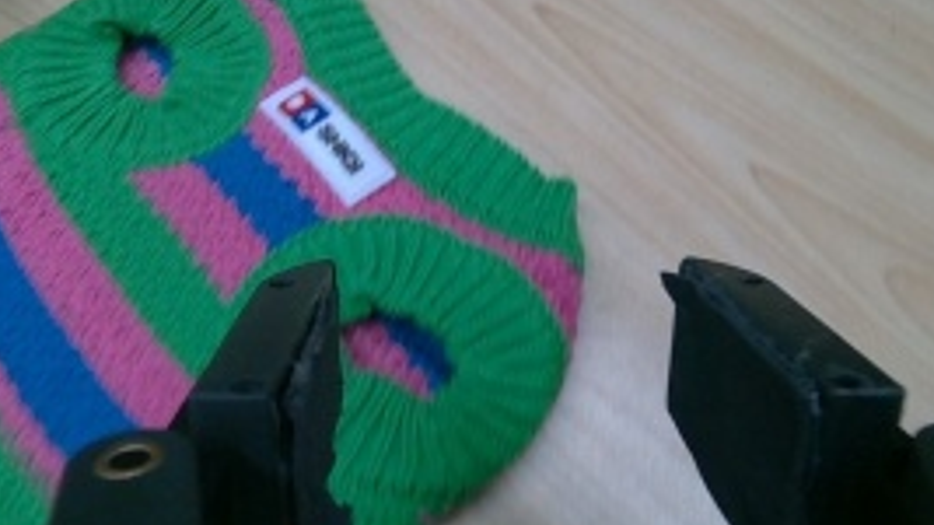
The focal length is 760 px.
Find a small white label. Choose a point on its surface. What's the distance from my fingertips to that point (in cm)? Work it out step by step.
Where the fingertips would meet: at (503, 306), depth ≈ 11.2 cm
Small white label: at (306, 113), depth ≈ 18.6 cm
Ahead = object depth - fingertip depth = 18.6 - 11.2 = 7.4 cm
Right of the fingertips ≈ -4.2 cm
Down from the fingertips ≈ -4.3 cm
Total distance = sqrt(ahead^2 + right^2 + down^2) = sqrt(7.4^2 + (-4.2)^2 + (-4.3)^2) = 9.5 cm
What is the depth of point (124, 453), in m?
0.068
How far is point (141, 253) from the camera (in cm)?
16.9
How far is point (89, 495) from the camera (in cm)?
6.3
